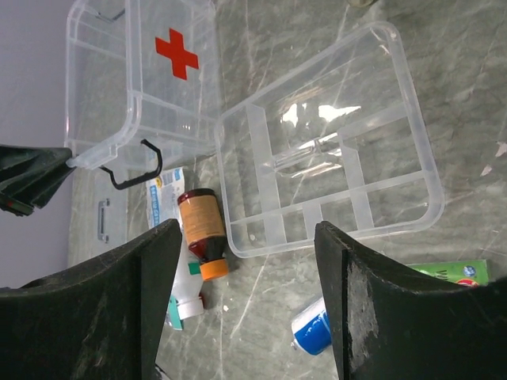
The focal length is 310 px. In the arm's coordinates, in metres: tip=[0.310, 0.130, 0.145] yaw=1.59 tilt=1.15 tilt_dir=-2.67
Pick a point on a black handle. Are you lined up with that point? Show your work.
Black handle: at (148, 176)
Where the gripper would land if lowered straight down: (373, 219)
Offset right in the picture: about -0.222 m
Offset up in the picture: about 0.045 m
Picture right, in the arm's axes = (cos(yaw), sin(yaw)) = (cos(1.59), sin(1.59)) = (-0.019, 1.000)
Picture up, in the arm's axes = (-sin(yaw), cos(yaw)) = (-1.000, -0.019)
Move = offset right * picture right + offset up * picture up = -0.222 * (-0.019, 1.000) + 0.045 * (-1.000, -0.019) = (-0.041, -0.223) m
Goal = tip + move = (0.310, 0.130) + (-0.041, -0.223) = (0.269, -0.093) m
Distance to move = sqrt((-0.041)^2 + (-0.223)^2) = 0.227 m
Lined up (within 0.02 m)? 0.227 >= 0.02, so no
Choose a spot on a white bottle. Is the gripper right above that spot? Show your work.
White bottle: at (187, 285)
Where the gripper would land if lowered straight down: (373, 219)
Offset right in the picture: about -0.210 m
Offset up in the picture: about -0.079 m
Picture right, in the arm's axes = (cos(yaw), sin(yaw)) = (cos(1.59), sin(1.59)) = (-0.019, 1.000)
Picture up, in the arm's axes = (-sin(yaw), cos(yaw)) = (-1.000, -0.019)
Move = offset right * picture right + offset up * picture up = -0.210 * (-0.019, 1.000) + (-0.079) * (-1.000, -0.019) = (0.083, -0.208) m
Goal = tip + move = (0.310, 0.130) + (0.083, -0.208) = (0.393, -0.078) m
Distance to move = sqrt(0.083^2 + (-0.208)^2) = 0.224 m
Lined up (within 0.02 m)? 0.224 >= 0.02, so no
